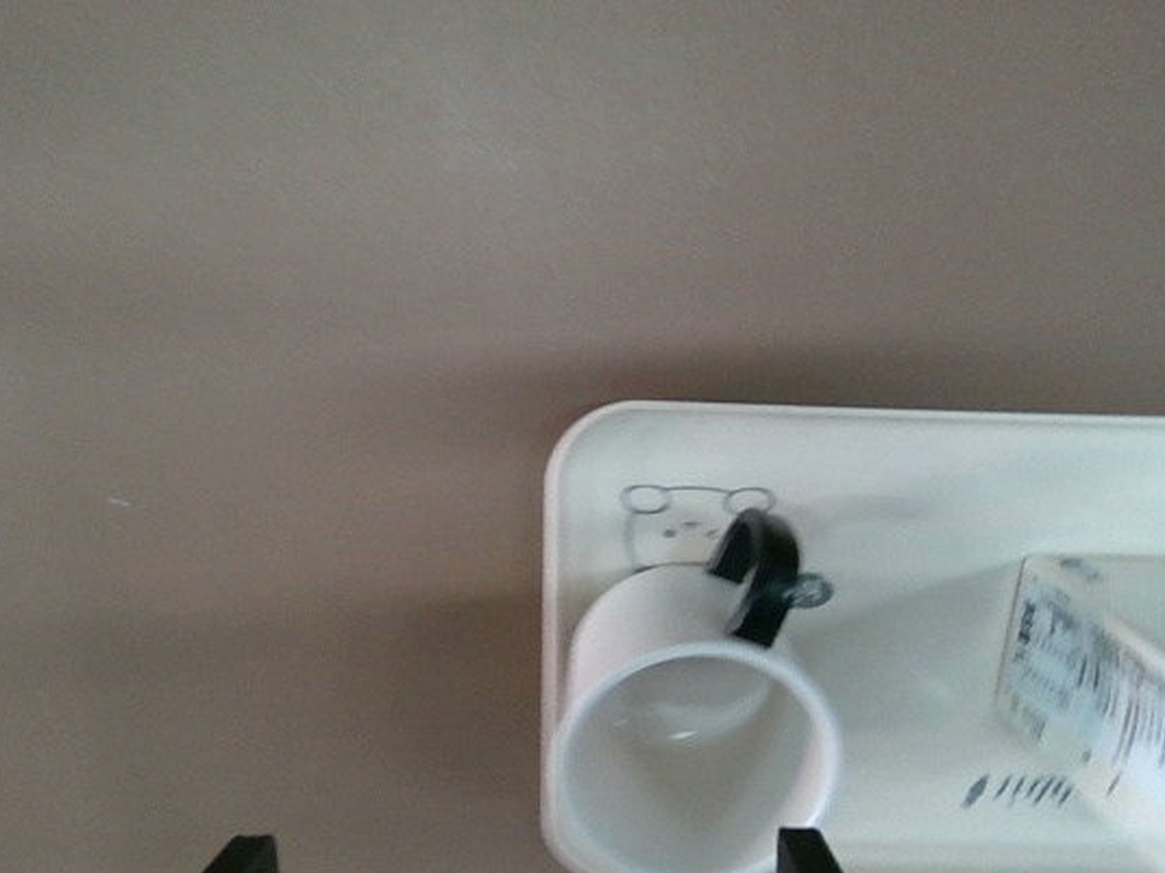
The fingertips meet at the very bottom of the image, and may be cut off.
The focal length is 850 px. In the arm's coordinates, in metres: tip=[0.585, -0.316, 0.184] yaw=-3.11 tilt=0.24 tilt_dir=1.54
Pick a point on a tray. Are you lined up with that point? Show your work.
Tray: pixel (920, 510)
Spot straight below the gripper: (566, 536)
Error right in the image: about 0.141 m
Error up in the image: about 0.009 m
Image right, in the arm's axes = (cos(yaw), sin(yaw)) = (cos(-3.11), sin(-3.11)) = (-1.000, -0.032)
Image up, in the arm's axes = (-sin(yaw), cos(yaw)) = (0.032, -1.000)
Move = error right * image right + error up * image up = 0.141 * (-1.000, -0.032) + 0.009 * (0.032, -1.000) = (-0.141, -0.014) m
New position = tip + move = (0.585, -0.316) + (-0.141, -0.014) = (0.444, -0.330) m
Distance to move = sqrt((-0.141)^2 + (-0.014)^2) = 0.142 m
Lined up (within 0.02 m)? 0.142 >= 0.02, so no
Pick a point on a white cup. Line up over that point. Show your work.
White cup: pixel (697, 741)
Spot straight below the gripper: (566, 536)
Error right in the image: about 0.055 m
Error up in the image: about -0.095 m
Image right, in the arm's axes = (cos(yaw), sin(yaw)) = (cos(-3.11), sin(-3.11)) = (-1.000, -0.032)
Image up, in the arm's axes = (-sin(yaw), cos(yaw)) = (0.032, -1.000)
Move = error right * image right + error up * image up = 0.055 * (-1.000, -0.032) + (-0.095) * (0.032, -1.000) = (-0.058, 0.093) m
New position = tip + move = (0.585, -0.316) + (-0.058, 0.093) = (0.527, -0.223) m
Distance to move = sqrt((-0.058)^2 + 0.093^2) = 0.110 m
Lined up before moving (within 0.02 m)? 0.110 >= 0.02, so no
